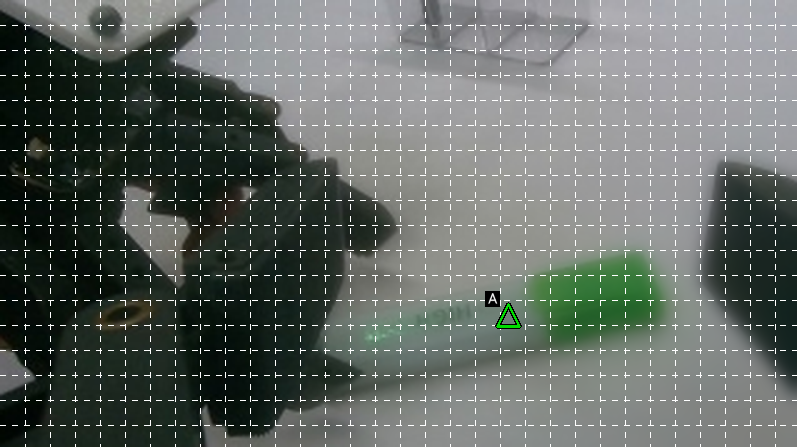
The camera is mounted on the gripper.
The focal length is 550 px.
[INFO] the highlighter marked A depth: 17.9 centimetres
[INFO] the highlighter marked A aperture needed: 2.3 centimetres
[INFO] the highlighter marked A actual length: 10.8 centimetres
